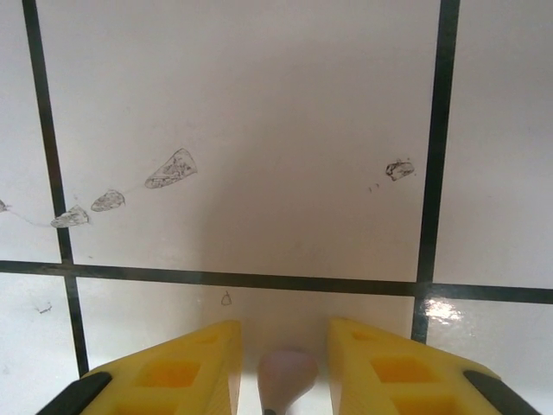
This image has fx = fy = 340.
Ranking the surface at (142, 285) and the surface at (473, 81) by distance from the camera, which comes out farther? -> surface at (142, 285)
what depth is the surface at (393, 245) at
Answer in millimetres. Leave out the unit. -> 85
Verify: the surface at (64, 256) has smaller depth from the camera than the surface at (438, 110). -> no
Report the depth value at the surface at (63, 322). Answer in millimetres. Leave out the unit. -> 104
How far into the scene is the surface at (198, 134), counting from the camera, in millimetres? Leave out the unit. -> 86
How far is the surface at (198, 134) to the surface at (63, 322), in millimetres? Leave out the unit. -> 73
